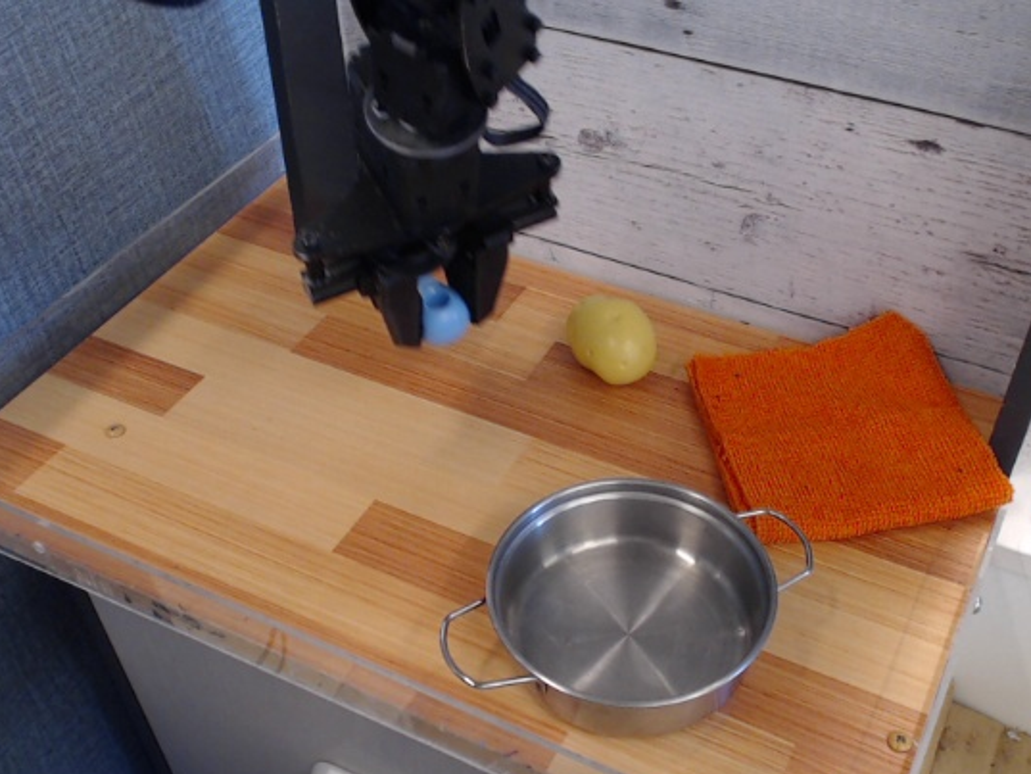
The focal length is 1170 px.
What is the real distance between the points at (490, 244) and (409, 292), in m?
0.034
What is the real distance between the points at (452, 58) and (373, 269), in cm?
9.6
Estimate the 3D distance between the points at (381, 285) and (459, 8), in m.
0.121
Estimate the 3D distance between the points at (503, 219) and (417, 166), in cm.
5.8
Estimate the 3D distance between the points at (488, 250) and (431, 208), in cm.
3.6
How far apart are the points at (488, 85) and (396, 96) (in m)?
0.030
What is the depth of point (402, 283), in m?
0.420
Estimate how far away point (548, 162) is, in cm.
42.8
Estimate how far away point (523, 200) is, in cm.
44.2
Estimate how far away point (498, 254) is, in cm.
43.5
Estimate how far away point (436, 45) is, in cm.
34.1
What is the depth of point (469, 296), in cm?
46.6
